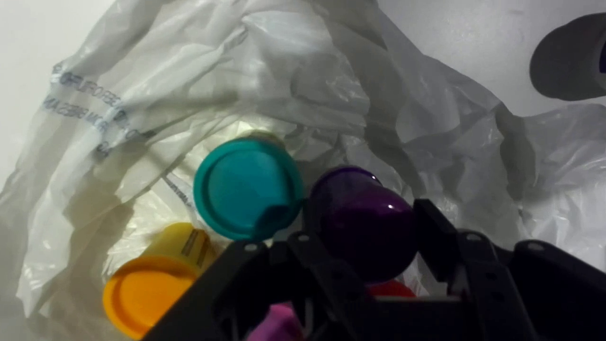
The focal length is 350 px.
The teal tub sits 160 mm from the camera.
To fit around the teal tub, the fingers should spread 50 mm.
